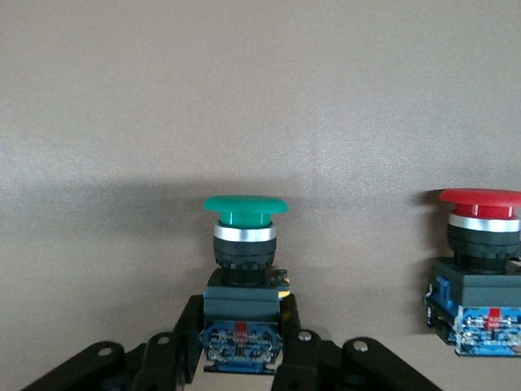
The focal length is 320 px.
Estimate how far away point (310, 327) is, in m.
0.173
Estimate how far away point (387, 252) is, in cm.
17.0
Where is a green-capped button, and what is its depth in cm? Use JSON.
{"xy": [247, 212], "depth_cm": 13.9}
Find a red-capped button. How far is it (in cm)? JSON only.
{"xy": [475, 203], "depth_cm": 14.5}
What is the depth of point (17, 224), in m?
0.171
